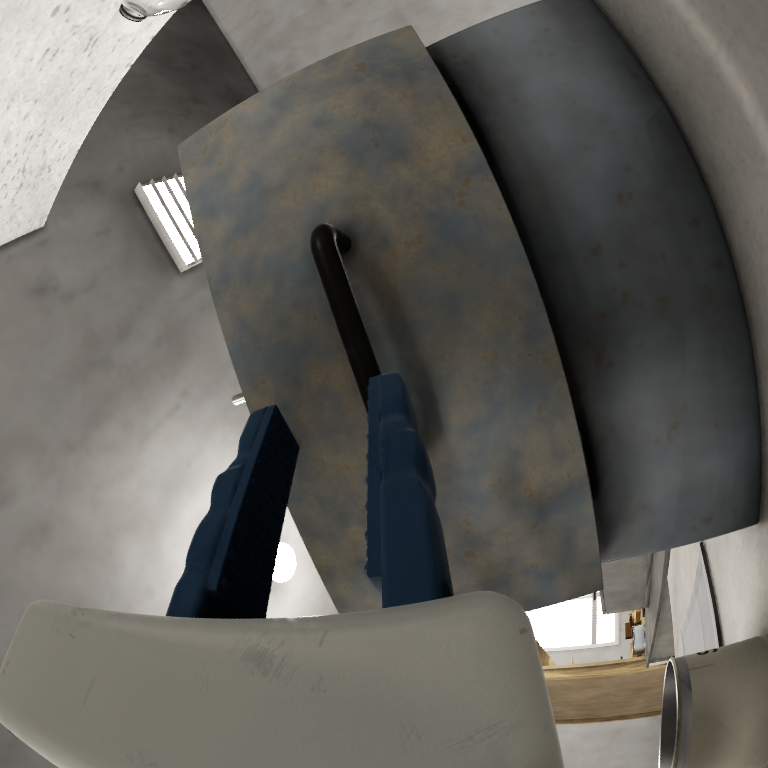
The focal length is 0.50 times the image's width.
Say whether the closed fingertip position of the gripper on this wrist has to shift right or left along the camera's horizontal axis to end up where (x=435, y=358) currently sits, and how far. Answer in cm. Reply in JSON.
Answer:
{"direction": "right", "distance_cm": 2.9}

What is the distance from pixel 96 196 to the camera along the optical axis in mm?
1456

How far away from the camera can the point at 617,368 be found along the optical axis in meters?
0.193

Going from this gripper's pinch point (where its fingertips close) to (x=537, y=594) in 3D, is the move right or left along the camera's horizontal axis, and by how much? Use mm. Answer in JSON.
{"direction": "right", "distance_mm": 100}

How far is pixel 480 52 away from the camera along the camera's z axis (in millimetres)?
176

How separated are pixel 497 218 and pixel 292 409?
0.508 ft

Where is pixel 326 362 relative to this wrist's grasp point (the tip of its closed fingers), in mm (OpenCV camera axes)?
(-29, -19, 73)

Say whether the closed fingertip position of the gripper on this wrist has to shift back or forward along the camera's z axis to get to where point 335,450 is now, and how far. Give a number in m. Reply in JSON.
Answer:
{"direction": "forward", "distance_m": 0.080}

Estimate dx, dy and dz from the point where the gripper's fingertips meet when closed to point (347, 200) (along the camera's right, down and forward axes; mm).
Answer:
(-17, -107, 57)

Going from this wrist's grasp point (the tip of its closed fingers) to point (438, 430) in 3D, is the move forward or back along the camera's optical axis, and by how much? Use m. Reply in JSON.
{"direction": "forward", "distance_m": 0.066}

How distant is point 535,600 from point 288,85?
36.5 centimetres

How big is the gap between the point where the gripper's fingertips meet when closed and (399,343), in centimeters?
7.0

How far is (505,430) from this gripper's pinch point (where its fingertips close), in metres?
0.090

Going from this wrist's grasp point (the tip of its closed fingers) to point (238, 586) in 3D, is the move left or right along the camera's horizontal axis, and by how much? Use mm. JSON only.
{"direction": "left", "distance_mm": 33}

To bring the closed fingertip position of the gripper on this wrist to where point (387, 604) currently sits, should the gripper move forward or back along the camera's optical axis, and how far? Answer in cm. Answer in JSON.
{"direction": "back", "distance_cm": 7.7}

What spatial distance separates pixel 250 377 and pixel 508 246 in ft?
0.537

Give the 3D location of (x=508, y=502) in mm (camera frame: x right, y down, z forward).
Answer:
(69, 66, 200)

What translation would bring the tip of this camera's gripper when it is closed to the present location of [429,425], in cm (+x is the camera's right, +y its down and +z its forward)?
(2.7, 1.5, 6.6)

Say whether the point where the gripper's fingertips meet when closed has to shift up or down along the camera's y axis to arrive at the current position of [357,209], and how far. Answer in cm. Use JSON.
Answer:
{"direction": "up", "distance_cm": 10.1}

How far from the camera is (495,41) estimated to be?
170mm
